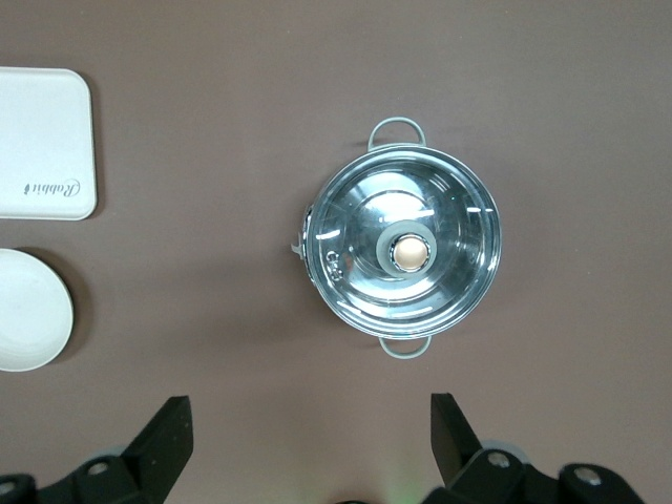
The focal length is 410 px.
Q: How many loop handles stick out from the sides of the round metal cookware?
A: Two handles
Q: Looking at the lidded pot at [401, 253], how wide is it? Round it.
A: The lidded pot at [401, 253]: about 24 centimeters.
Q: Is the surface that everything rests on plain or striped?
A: Plain
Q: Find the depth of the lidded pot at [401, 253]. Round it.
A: 45 centimeters or so.
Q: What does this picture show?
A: A pot with a clear lid sits on a brownish surface, with a white rectangular object and a round white dish partly in view at the left and black gripper parts along the bottom.
